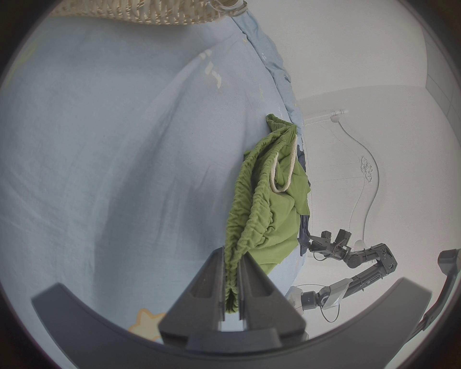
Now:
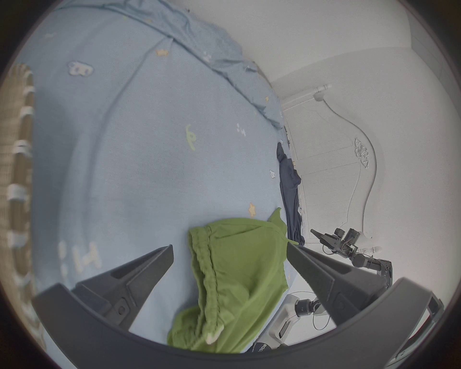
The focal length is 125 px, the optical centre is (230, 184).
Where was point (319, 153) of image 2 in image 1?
[329, 165]
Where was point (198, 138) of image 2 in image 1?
[264, 94]
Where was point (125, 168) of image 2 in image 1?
[238, 71]
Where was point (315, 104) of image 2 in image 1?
[330, 124]
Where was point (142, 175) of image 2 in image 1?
[245, 82]
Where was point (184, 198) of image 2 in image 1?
[260, 112]
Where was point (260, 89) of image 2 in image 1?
[292, 95]
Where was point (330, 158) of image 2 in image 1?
[339, 170]
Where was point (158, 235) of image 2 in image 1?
[249, 113]
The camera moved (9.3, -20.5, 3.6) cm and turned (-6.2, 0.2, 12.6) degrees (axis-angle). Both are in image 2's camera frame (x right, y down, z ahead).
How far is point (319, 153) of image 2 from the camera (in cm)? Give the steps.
In image 1: (329, 165)
Lens distortion: too large to triangulate
Depth by eye ≈ 82.6 cm
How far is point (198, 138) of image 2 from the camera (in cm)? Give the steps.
In image 1: (264, 94)
Lens distortion: too large to triangulate
Depth by eye ≈ 22.6 cm
